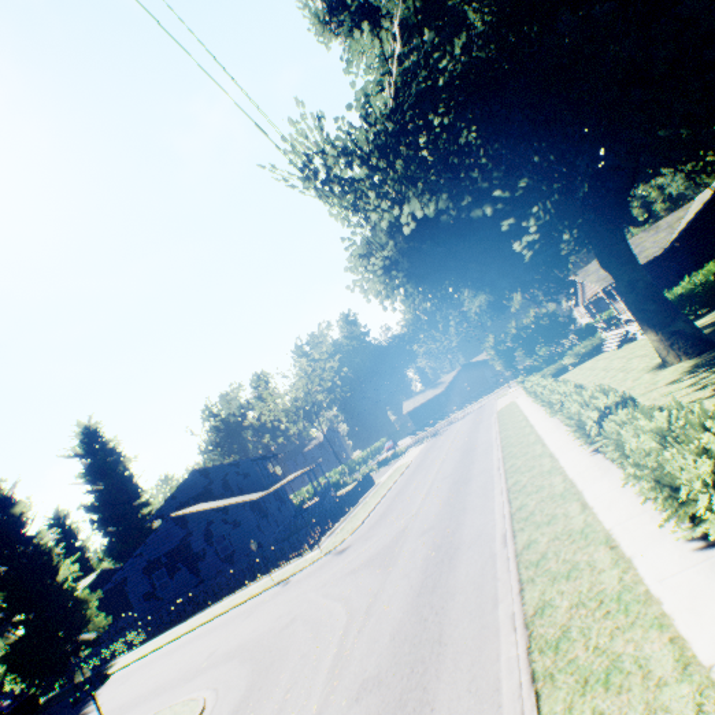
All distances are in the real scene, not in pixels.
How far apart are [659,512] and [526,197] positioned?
40.1ft

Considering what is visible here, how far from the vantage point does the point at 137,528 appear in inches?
2276

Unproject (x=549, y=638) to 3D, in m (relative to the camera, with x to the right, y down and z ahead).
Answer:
(2.82, 4.11, 6.41)

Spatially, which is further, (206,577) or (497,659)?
(206,577)

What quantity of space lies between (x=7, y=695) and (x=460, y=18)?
5934 centimetres

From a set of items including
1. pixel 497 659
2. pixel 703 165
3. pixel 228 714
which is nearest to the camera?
pixel 497 659

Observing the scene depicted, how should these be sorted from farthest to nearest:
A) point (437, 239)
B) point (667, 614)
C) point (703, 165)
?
point (437, 239), point (703, 165), point (667, 614)

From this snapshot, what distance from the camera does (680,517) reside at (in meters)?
6.87

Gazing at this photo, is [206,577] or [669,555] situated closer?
[669,555]

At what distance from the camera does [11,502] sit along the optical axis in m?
32.9

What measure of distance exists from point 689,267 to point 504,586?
3081cm

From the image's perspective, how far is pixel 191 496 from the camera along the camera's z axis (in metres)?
44.3

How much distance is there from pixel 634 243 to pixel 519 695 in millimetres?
36111

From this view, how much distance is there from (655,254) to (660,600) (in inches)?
1200

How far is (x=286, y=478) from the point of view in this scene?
4075cm

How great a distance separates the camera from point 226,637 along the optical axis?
18.0 m

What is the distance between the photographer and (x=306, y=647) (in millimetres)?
11937

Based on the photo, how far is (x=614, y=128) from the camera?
11.6 meters

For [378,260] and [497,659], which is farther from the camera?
[378,260]

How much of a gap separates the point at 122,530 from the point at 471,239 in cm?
5780

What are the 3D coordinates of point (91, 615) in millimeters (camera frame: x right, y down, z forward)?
(-20167, 19562, 33916)

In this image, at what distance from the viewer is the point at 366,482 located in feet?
126

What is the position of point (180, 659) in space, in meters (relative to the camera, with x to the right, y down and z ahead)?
(-7.58, 12.93, 19.11)
